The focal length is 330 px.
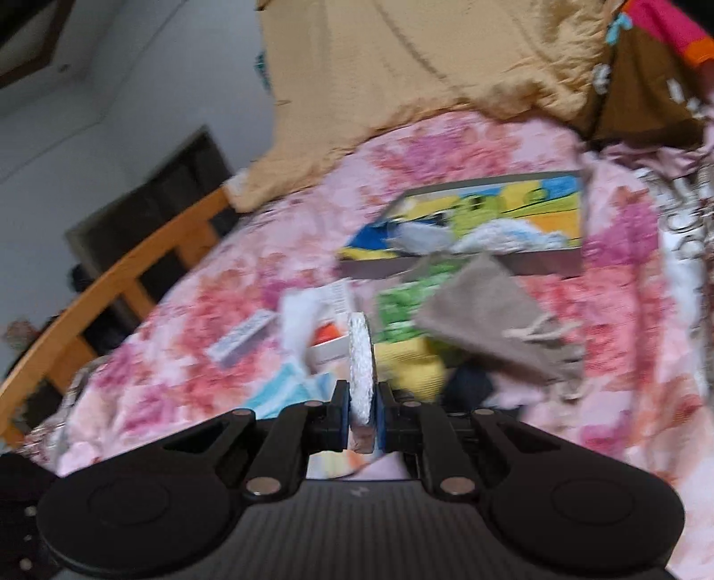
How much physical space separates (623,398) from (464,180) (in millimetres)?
496

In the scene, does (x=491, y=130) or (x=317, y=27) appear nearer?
(x=491, y=130)

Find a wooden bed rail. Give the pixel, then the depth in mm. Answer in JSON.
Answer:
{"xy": [112, 277], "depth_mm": 592}

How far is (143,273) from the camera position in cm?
69.0

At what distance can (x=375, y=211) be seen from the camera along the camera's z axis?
2.256ft

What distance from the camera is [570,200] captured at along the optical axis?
423 millimetres

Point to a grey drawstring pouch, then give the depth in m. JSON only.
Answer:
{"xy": [487, 321], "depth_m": 0.267}

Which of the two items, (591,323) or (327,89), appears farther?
(327,89)

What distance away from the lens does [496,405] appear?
227 mm

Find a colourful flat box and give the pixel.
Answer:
(480, 220)

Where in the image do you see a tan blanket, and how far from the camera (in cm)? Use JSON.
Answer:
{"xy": [424, 67], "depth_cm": 70.7}

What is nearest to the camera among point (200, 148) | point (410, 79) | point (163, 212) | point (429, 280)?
point (429, 280)

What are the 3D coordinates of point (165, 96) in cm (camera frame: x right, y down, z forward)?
(-118.3, -128.5, 142.7)

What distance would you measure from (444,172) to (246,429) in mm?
675

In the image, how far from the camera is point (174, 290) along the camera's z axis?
1.792 ft

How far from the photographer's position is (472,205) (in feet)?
1.80

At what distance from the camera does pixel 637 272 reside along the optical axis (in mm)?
239

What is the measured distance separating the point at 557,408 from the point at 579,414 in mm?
20

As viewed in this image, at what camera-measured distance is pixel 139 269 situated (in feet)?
2.15

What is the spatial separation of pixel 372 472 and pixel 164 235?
0.75 meters

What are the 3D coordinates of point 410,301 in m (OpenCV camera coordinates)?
(0.052, -0.008, 0.348)
